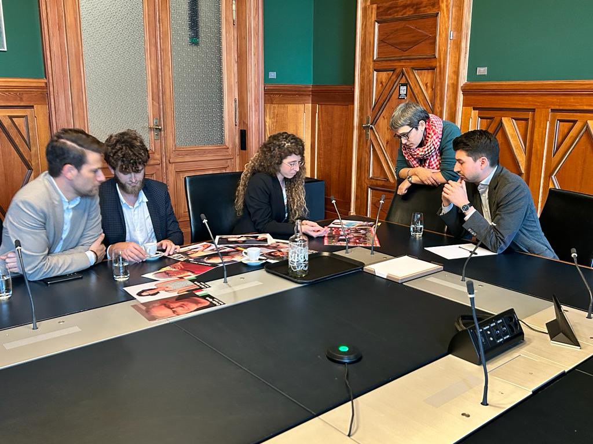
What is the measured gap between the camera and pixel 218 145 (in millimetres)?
4820

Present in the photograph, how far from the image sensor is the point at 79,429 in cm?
102

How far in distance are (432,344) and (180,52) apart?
3.74 metres

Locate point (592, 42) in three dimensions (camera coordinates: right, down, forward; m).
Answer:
(1.96, -1.19, 3.54)

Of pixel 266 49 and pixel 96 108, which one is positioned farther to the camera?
pixel 266 49

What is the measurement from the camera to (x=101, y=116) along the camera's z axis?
4078 millimetres

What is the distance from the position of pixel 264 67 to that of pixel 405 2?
4.88 feet

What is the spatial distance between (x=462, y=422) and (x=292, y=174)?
1.90 metres

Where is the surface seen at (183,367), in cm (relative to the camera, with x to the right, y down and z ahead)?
(-27, 34, 126)

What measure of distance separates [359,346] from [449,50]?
3496 millimetres

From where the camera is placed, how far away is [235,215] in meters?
2.84

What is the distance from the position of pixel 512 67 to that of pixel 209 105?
249 cm

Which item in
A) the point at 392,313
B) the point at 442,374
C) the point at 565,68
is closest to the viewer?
the point at 442,374

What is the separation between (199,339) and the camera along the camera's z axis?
1415 millimetres

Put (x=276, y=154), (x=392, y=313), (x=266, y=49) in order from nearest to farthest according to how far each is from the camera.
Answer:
(x=392, y=313), (x=276, y=154), (x=266, y=49)

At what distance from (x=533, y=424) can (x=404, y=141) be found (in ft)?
8.11

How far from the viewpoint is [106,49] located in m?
4.04

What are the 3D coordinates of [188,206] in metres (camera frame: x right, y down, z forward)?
(-0.55, -0.08, 2.70)

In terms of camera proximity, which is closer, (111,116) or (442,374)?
(442,374)

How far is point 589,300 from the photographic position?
171 centimetres

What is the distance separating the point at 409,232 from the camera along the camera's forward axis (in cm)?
262

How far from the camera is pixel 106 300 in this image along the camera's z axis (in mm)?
1664

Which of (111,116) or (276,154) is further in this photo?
(111,116)
